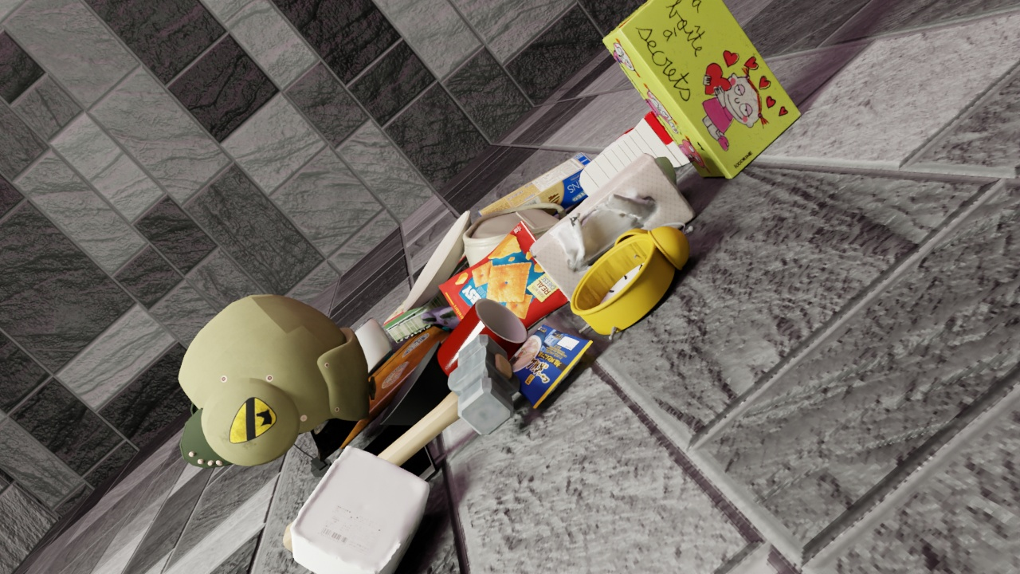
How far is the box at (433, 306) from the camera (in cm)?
130.1
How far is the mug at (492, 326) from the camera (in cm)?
86.8
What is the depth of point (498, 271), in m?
0.93
